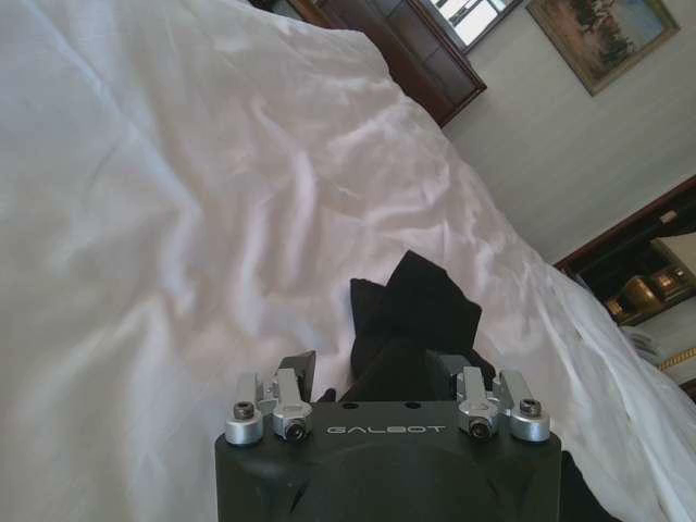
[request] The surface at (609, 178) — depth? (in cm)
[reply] About 326.1 cm.
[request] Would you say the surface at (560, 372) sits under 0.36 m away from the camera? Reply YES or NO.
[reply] NO
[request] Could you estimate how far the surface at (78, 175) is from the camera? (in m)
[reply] 0.210 m.
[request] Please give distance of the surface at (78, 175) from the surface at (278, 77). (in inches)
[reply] roughly 14.4 in
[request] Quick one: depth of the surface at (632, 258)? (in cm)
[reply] Its depth is about 330.2 cm.
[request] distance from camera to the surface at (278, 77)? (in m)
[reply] 0.523 m from the camera.
